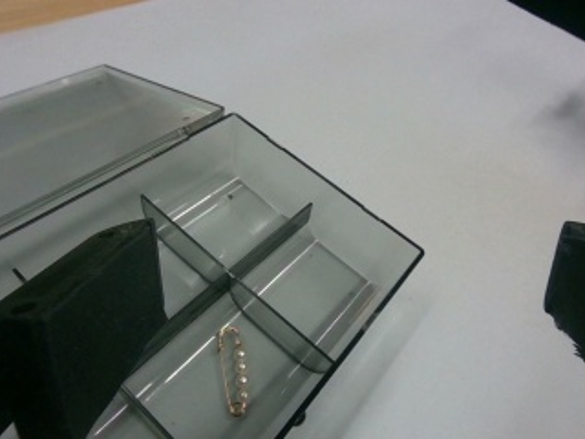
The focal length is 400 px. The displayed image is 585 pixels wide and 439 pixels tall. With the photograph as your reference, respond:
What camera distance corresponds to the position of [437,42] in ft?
1.356

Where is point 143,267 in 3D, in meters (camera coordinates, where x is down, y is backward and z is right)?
(0.010, -0.079, -0.029)

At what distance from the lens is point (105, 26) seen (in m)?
0.311

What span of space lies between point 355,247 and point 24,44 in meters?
0.264

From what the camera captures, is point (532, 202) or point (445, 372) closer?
point (445, 372)

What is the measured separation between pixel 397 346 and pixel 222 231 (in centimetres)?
10.9

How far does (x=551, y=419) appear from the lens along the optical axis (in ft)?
0.608

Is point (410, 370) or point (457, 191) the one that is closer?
point (410, 370)

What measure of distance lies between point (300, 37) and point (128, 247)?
338mm

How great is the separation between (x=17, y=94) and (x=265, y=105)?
15.4 cm

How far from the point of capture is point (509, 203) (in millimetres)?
277

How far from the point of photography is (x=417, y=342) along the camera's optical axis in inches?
7.78

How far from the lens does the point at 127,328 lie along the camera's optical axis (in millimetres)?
75

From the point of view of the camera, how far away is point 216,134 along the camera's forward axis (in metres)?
0.217

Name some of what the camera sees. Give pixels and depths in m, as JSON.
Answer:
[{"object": "gold safety pin", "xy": [234, 370], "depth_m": 0.174}, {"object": "box", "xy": [331, 275], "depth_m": 0.212}]

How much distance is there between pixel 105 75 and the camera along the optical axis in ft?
0.907

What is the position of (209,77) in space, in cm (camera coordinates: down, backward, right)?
(-10.6, -29.8, -6.1)

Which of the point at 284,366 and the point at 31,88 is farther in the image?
the point at 31,88
